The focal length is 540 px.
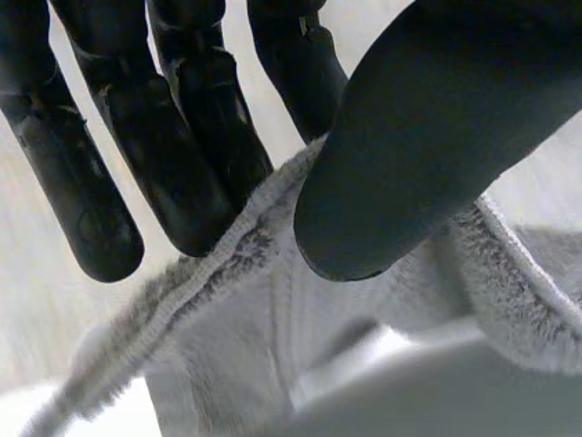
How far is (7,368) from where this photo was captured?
2.002ft

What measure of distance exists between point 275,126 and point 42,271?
32.0 cm

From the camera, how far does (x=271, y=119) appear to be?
25.65 inches

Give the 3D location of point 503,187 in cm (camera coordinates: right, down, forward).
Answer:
(28.2, -4.0, 73.9)

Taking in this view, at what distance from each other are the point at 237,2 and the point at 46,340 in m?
0.449

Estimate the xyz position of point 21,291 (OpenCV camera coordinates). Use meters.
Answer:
(-0.311, 0.083, 0.605)

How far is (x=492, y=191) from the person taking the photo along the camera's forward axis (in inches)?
28.96

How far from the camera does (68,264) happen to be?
0.615 metres

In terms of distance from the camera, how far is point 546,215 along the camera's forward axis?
764 mm

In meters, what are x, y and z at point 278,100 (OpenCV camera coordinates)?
(-0.015, -0.138, 0.651)

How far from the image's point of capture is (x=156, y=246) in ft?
2.092

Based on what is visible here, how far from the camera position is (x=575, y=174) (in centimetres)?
76.5

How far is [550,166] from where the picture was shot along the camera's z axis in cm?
75.3

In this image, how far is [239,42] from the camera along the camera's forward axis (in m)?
0.631
